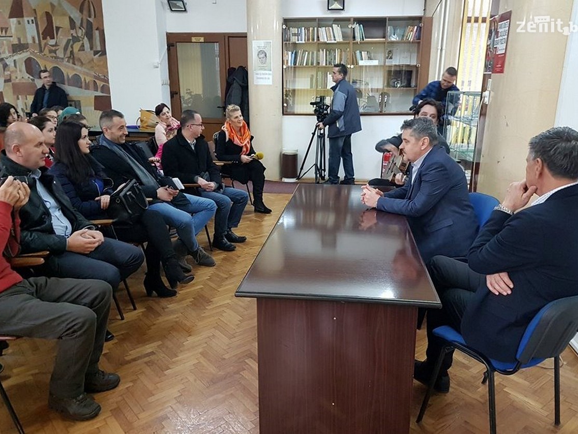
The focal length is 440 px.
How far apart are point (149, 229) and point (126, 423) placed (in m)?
1.41

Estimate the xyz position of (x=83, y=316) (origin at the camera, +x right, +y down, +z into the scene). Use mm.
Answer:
(-888, 427, 1913)

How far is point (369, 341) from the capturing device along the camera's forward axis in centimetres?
161

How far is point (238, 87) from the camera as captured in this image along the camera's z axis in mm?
7179

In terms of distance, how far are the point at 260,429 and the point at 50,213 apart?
163cm

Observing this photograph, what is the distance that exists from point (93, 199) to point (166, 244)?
0.56m

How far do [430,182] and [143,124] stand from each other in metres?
4.46

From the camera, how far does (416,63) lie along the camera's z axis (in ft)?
22.0

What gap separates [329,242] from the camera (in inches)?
78.0

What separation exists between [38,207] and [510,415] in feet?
8.26

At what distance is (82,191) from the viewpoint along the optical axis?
2.91 m

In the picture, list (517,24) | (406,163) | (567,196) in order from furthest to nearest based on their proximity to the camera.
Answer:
1. (406,163)
2. (517,24)
3. (567,196)

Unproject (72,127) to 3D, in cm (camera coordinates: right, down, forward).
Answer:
(-138, -57, 282)

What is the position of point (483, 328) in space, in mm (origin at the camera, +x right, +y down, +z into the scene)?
(729, 419, 1647)

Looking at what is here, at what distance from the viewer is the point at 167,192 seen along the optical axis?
3.47 metres

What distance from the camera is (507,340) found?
1.59 meters

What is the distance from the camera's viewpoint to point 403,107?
700 cm

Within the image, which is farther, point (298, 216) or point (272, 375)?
point (298, 216)

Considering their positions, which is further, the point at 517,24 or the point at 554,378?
the point at 517,24

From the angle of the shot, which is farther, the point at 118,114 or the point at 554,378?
the point at 118,114

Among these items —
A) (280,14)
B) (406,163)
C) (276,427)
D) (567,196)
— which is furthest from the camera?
(280,14)

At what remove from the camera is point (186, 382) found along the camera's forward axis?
226 centimetres

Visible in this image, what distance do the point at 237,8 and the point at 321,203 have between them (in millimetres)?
5756
